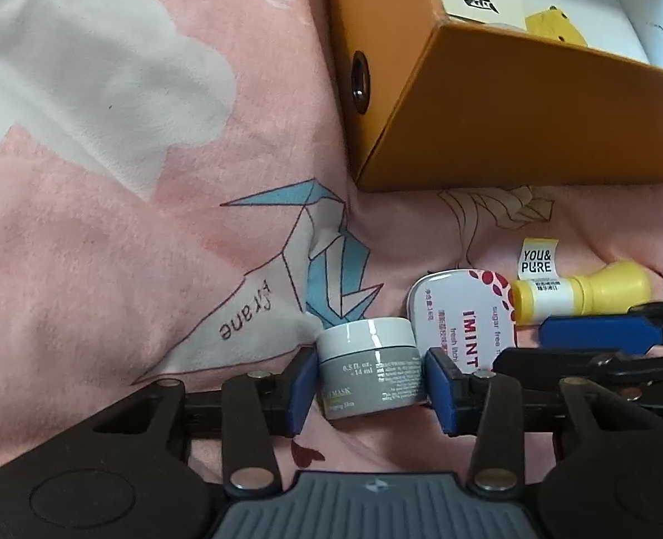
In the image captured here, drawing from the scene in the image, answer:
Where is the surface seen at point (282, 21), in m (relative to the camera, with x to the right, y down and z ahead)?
(-0.023, -0.103, 0.152)

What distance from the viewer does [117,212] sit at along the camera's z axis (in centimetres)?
10.0

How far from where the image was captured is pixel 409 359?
0.13 meters

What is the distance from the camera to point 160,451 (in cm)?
6.6

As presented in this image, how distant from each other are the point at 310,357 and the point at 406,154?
8.6 centimetres

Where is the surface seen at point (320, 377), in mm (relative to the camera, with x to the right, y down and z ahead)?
(-4, 36, 136)

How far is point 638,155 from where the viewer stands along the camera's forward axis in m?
0.17

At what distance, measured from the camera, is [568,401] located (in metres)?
0.08

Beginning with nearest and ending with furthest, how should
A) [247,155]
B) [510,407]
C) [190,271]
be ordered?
1. [510,407]
2. [190,271]
3. [247,155]

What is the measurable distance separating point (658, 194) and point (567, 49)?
20.0 cm

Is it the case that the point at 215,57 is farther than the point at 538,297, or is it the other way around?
the point at 538,297

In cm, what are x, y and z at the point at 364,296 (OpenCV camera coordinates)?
(1.4, 1.2, 17.7)

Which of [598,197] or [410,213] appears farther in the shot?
[598,197]

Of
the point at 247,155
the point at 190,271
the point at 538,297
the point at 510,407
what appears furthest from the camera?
the point at 538,297

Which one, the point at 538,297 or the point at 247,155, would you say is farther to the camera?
the point at 538,297

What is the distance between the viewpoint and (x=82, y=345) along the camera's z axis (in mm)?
81

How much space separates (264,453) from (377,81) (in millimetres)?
124

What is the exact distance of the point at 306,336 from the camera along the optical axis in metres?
0.15

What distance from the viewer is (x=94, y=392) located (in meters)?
0.08

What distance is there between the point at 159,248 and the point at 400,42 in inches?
3.63

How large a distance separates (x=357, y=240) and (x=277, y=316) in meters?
0.07

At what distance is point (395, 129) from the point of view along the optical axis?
136 millimetres

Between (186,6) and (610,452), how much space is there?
0.592ft
